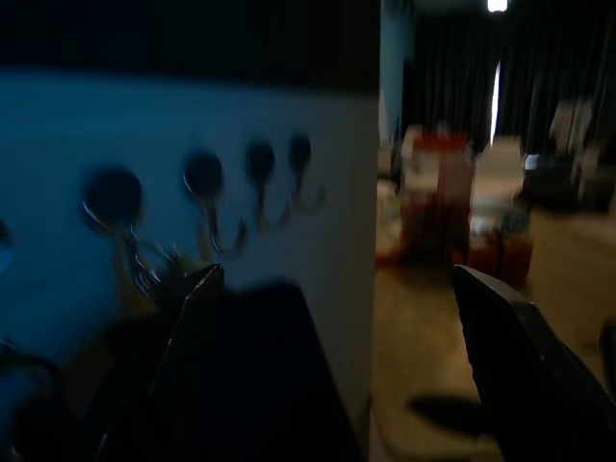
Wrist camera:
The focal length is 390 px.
I want to know how far the spot at (205, 283) is from the spot at (402, 223). I need it in inches.
~31.5 in
Please tell me whether the spot at (209, 277) or the spot at (181, 380) is farther from the camera.
The spot at (209, 277)
what depth is the spot at (549, 348) at
I need it in inches.
~2.9 in
I'm checking: the spot at (205, 283) further than 9.7 in from the camera?
No
Given the spot at (402, 223) and the spot at (208, 338), return the one closer to the camera.
The spot at (208, 338)
